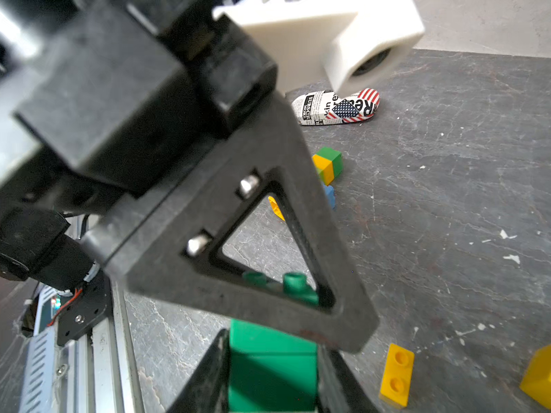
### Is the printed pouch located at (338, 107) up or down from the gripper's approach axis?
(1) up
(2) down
(1)

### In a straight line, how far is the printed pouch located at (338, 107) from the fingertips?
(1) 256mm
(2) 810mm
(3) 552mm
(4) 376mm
(4)

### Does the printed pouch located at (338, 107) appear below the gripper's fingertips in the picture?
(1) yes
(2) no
(2)

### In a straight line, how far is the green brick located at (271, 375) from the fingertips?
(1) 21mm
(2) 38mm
(1)

